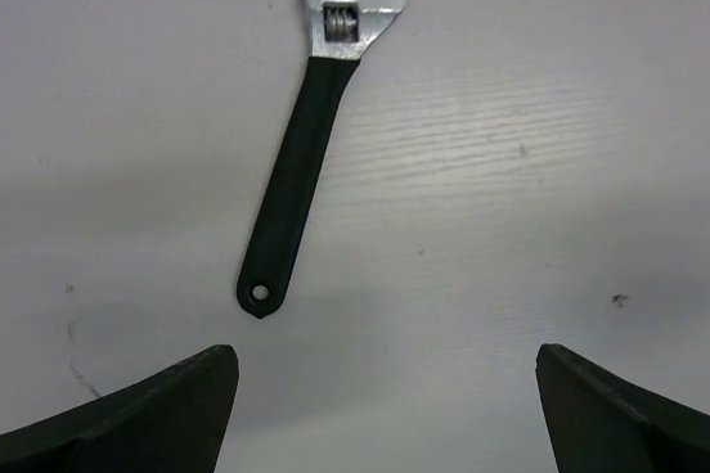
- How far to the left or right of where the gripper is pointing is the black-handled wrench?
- With respect to the gripper tips, the lateral displacement of the black-handled wrench is 0.019 m left.
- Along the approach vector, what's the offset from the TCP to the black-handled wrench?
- The fingertips would draw level with the black-handled wrench after a forward move of 0.166 m.
